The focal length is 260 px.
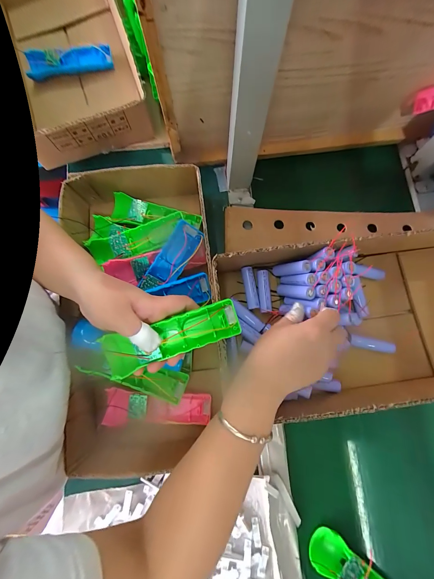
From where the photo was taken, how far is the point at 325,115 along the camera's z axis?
0.418m

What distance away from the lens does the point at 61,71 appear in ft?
1.530

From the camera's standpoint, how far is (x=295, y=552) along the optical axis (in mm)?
373

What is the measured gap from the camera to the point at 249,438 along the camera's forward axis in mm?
248

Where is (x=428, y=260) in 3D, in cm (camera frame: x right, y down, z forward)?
(35.0, -4.8, 42.3)

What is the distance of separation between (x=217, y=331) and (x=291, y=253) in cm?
16.1

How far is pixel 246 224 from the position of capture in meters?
0.445

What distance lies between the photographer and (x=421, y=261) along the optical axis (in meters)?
0.421

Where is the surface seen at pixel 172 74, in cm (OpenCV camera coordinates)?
(-5.5, -26.5, 31.5)

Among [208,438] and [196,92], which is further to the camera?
[196,92]

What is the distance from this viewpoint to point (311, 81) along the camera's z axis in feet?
1.141

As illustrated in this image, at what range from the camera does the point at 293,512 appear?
381mm

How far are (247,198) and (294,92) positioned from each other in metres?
0.162

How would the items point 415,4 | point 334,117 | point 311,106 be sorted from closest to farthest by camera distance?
point 415,4, point 311,106, point 334,117

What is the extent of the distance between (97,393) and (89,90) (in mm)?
540

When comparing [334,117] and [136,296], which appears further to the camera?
[334,117]

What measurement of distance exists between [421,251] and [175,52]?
45.9 centimetres

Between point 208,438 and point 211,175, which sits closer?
point 208,438

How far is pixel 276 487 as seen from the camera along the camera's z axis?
38.6cm

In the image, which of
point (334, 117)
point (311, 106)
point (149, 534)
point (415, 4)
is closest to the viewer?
point (149, 534)

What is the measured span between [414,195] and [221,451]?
21.63 inches

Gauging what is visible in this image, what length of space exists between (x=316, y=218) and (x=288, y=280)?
151 millimetres

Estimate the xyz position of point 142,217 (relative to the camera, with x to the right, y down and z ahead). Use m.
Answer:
(-0.123, -0.120, 0.426)
